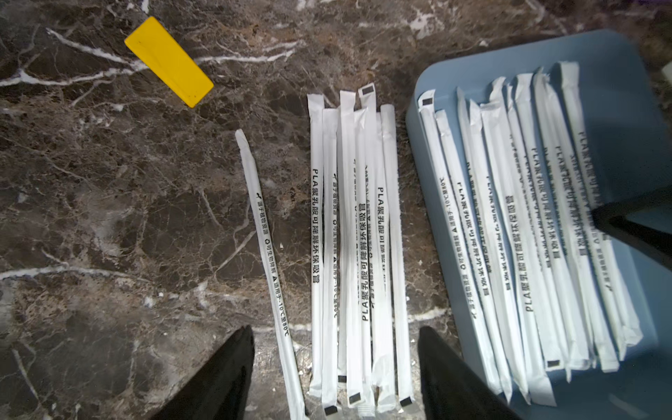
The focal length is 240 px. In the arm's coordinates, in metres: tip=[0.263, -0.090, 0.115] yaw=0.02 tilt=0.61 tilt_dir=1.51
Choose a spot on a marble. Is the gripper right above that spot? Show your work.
Marble: at (131, 270)
Going straight down, the gripper lands at: (324, 287)
Offset right in the image ≈ -0.160 m
Offset up in the image ≈ 0.014 m
Image right, in the arm's axes = (cos(yaw), sin(yaw)) = (cos(0.02), sin(0.02)) = (1.000, 0.020)
Image up, in the arm's axes = (-sin(yaw), cos(yaw)) = (-0.020, 1.000)
Move = offset right × image right + offset up × image up = -0.160 × (1.000, 0.020) + 0.014 × (-0.020, 1.000) = (-0.160, 0.011) m
Goal = tip + move = (0.263, -0.090) + (-0.160, 0.011) = (0.103, -0.079) m
Distance to move = √((-0.160)² + 0.011²) = 0.160 m
Lined up (within 0.02 m)? 0.160 ≥ 0.02, so no
